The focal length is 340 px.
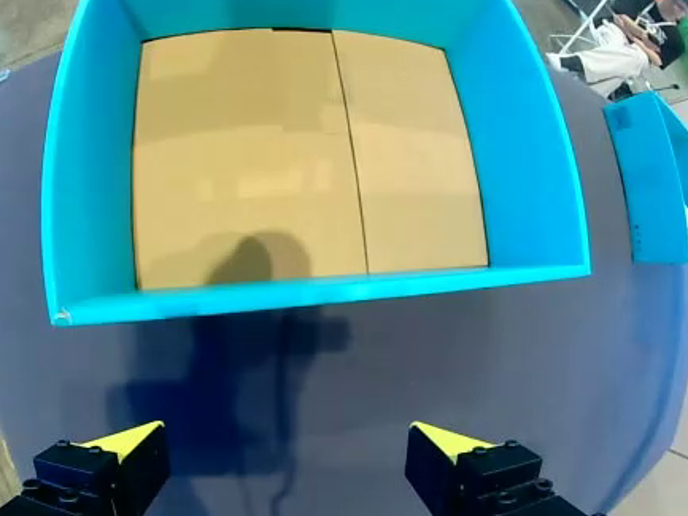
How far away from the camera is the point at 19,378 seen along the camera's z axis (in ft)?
0.698

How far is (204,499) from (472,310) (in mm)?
353

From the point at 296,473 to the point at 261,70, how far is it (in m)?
0.414

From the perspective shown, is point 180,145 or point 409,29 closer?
point 180,145

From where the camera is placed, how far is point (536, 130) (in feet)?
0.846

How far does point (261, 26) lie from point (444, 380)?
16.95 inches

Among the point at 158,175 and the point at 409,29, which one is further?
the point at 409,29

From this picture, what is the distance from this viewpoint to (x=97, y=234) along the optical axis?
18.7cm

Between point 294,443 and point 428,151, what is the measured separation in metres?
0.328

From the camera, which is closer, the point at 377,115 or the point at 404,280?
the point at 404,280

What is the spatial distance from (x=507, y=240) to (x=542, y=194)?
70mm

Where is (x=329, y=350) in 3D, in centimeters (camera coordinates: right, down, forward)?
(-1.2, 8.5, 30.3)

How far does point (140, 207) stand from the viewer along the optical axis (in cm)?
26.3

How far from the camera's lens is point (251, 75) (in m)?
0.297

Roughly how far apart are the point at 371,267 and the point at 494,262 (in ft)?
0.472

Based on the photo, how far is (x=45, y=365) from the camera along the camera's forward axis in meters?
0.225

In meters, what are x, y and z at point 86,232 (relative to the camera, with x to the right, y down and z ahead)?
(-0.162, -0.022, 0.169)

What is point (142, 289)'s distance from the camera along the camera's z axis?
0.257 metres

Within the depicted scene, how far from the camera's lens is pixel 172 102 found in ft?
0.902

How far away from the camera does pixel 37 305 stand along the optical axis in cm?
22.8

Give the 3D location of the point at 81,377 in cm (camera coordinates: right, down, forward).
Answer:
(-25.1, 11.0, 23.7)
